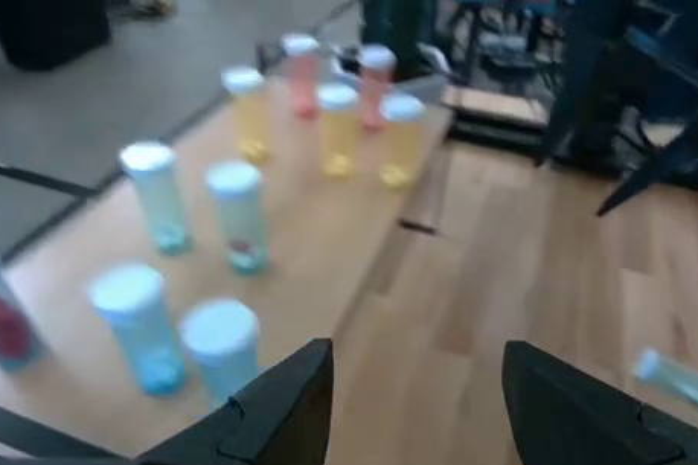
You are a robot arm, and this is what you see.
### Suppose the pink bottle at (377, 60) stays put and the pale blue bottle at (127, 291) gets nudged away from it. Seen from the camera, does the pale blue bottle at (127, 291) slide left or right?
left

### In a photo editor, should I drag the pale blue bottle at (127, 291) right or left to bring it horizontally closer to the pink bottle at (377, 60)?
right

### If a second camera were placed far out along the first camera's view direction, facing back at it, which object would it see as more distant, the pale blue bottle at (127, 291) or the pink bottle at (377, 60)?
the pale blue bottle

